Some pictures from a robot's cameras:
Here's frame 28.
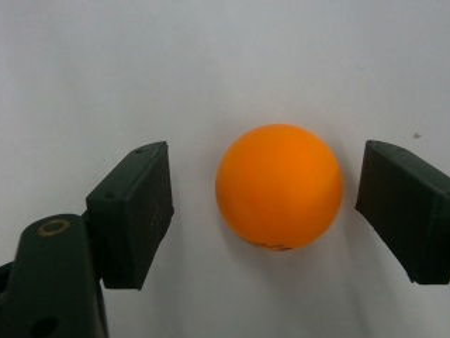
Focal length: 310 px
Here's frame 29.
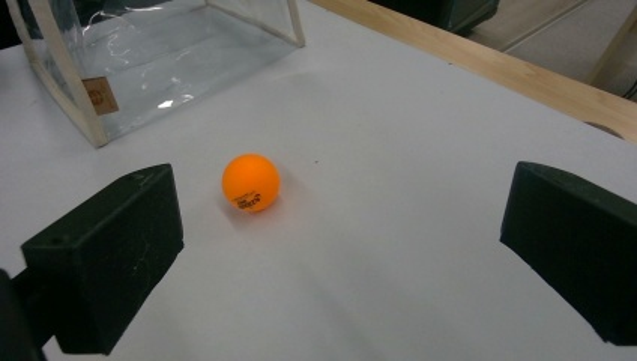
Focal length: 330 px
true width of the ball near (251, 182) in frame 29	3.8 centimetres
